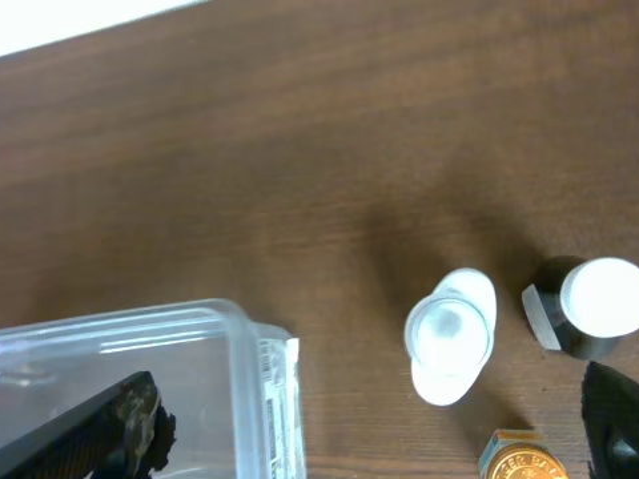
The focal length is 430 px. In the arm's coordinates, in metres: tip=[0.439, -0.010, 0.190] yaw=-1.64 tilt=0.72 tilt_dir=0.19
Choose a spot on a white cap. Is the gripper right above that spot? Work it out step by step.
White cap: pixel (606, 288)
Spot straight below the gripper: (422, 368)
Gap right in the image ~ 0.081 m
Gap up in the image ~ 0.034 m
Image right, in the arm's axes = (cos(yaw), sin(yaw)) = (cos(-1.64), sin(-1.64)) = (-0.069, -0.998)
Image up, in the arm's axes = (-sin(yaw), cos(yaw)) = (0.998, -0.069)
Move = gap right * image right + gap up * image up = 0.081 * (-0.069, -0.998) + 0.034 * (0.998, -0.069) = (0.028, -0.083) m
New position = tip + move = (0.439, -0.010) + (0.028, -0.083) = (0.467, -0.093) m
Distance to move = sqrt(0.028**2 + (-0.083)**2) = 0.088 m
Lined up (within 0.02 m)? 0.088 >= 0.02, so no
